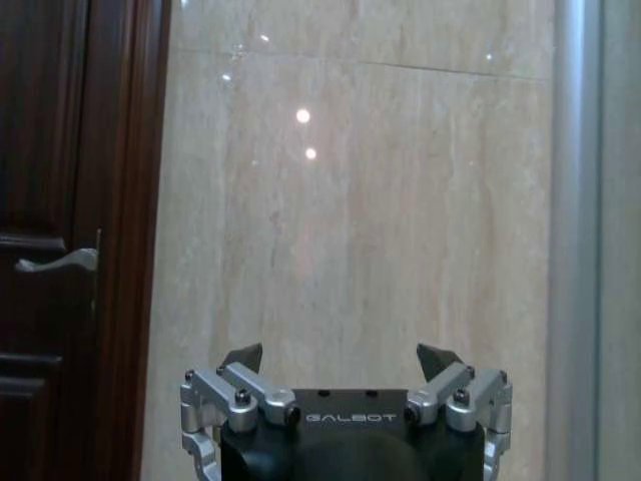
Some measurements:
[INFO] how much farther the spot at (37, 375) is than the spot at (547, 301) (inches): 3.3
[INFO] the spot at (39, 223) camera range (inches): 19.7
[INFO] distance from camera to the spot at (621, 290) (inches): 14.2
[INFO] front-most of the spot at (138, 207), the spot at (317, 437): spot at (317, 437)
